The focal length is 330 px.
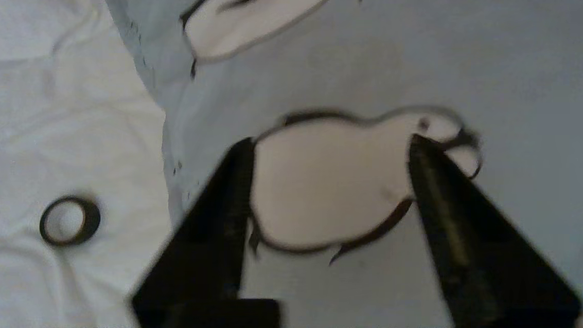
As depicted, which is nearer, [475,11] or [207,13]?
[475,11]

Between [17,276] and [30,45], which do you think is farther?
[30,45]

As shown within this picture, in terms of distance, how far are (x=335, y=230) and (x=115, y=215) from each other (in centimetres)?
32.4

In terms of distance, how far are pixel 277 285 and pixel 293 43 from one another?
125mm

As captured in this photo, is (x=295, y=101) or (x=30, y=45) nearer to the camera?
(x=295, y=101)

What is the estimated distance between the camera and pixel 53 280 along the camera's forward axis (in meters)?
0.36

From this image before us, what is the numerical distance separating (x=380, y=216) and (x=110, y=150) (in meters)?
0.39

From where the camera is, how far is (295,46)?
176 mm

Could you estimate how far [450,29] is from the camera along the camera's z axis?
16.0 centimetres

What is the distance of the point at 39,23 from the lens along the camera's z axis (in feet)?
1.58

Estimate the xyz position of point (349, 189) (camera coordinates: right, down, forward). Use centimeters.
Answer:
(2.7, 1.2, 15.5)

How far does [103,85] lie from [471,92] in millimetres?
481

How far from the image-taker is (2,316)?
0.35 metres

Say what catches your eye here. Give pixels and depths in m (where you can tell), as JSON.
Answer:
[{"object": "penguin pillow", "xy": [516, 64], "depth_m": 0.154}, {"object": "ring", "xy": [70, 221]}]

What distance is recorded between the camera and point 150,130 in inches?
17.17

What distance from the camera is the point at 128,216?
0.39 meters

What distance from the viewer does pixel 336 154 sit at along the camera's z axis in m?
0.16

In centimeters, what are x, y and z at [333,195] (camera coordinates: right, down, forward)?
(2.0, 1.5, 15.7)
